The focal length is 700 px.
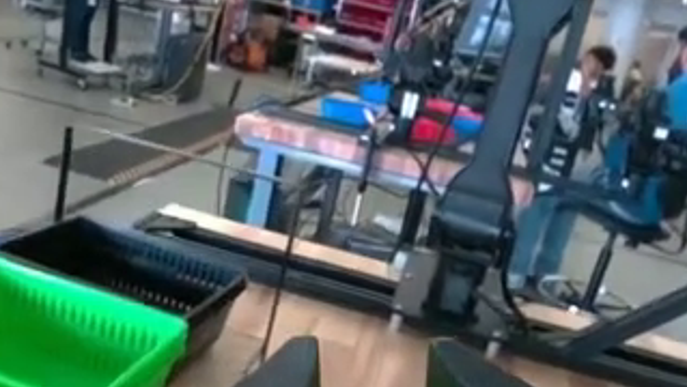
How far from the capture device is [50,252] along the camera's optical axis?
554 mm

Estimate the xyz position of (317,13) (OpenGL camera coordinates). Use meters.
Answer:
(-0.171, 1.149, -4.599)

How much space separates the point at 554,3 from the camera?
679mm

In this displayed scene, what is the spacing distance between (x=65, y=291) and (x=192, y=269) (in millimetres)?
130

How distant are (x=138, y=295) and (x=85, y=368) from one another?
0.407 feet

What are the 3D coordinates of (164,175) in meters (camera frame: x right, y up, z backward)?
(-0.959, 0.094, -3.732)

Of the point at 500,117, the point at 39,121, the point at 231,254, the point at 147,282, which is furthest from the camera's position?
the point at 39,121

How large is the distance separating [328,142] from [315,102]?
45.4 cm

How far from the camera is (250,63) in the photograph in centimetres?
471.2

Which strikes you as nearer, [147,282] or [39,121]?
[147,282]

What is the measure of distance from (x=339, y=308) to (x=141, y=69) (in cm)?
432.0

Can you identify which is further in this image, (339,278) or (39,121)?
(39,121)

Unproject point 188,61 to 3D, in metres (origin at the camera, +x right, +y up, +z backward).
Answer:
(-1.035, 0.874, -4.699)

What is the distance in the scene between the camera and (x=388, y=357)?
67.6 cm

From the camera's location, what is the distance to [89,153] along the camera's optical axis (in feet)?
12.439

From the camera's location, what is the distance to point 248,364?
584 millimetres

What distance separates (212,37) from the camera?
461.6cm

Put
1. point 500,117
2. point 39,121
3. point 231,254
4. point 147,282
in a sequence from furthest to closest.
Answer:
point 39,121
point 231,254
point 500,117
point 147,282

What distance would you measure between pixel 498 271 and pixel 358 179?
3.526 feet

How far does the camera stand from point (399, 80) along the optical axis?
1.808 m

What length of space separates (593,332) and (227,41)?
4.235 m

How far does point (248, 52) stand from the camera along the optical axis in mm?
4675
